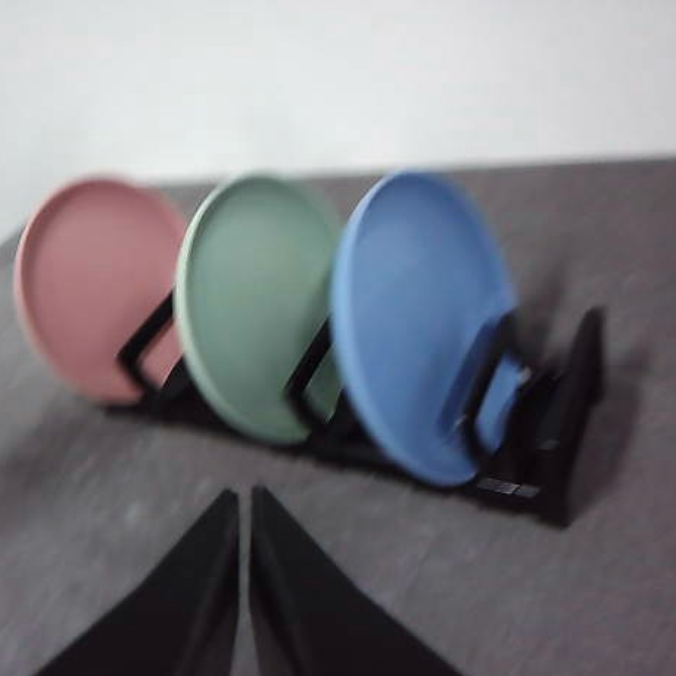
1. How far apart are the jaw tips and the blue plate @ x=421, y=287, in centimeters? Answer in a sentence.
Measured at the fingertips, my distance to the blue plate @ x=421, y=287 is 34.7 centimeters.
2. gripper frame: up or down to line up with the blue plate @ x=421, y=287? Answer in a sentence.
To aim directly at the blue plate @ x=421, y=287, the end effector must shift, in its own frame, down.
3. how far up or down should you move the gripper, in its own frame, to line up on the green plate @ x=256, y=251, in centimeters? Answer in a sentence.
The TCP, moving up or down in gripper coordinates to center on the green plate @ x=256, y=251, needs to go 3.6 centimeters down.
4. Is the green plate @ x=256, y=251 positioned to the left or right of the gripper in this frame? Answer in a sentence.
Horizontally, the green plate @ x=256, y=251 is offset from the gripper to the right.
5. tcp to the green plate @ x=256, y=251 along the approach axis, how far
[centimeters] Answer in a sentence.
Along the gripper's pointing direction, the green plate @ x=256, y=251 lies ahead of the fingertips by 37.9 centimeters.
